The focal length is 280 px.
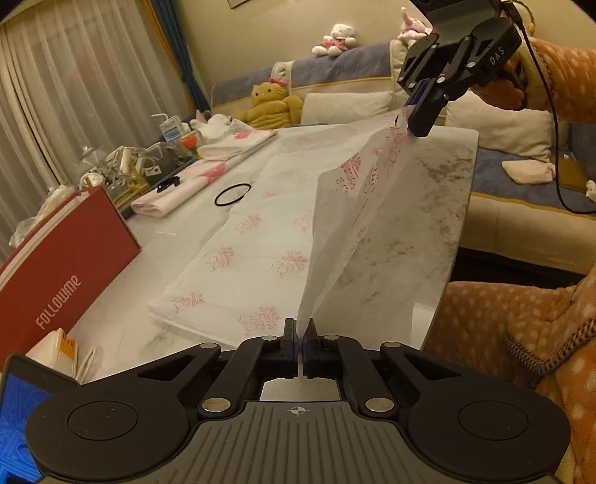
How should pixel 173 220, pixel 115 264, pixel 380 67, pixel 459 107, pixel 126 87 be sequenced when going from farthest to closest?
pixel 126 87 → pixel 380 67 → pixel 459 107 → pixel 173 220 → pixel 115 264

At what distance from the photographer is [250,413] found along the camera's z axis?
0.185 ft

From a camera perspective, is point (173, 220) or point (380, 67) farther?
point (380, 67)

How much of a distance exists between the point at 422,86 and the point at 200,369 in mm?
234

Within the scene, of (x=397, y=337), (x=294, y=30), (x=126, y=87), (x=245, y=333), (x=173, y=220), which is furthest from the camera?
(x=126, y=87)

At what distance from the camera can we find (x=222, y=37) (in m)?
1.672

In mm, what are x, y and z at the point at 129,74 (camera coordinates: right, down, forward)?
(-1372, -1492, 1587)

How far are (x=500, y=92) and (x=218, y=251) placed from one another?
0.332 meters

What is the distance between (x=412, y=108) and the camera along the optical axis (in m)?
0.167

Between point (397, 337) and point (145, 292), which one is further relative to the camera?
point (145, 292)

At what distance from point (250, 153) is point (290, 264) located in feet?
1.092

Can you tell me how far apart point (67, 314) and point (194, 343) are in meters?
0.210

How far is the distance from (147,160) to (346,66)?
1.251 m

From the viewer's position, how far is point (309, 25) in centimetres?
132.8

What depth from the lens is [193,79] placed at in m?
2.005

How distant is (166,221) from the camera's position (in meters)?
0.375

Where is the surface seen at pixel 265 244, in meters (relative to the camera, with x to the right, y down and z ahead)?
(-0.030, -0.012, 0.253)

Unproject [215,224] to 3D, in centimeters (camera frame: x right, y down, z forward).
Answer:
(-9.7, -4.0, 32.0)

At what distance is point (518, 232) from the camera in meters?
0.642

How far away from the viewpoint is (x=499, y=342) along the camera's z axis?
11.71 inches

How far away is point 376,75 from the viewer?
1152 mm

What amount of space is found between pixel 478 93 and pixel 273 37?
75.82 inches

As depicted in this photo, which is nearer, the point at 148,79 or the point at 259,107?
the point at 259,107
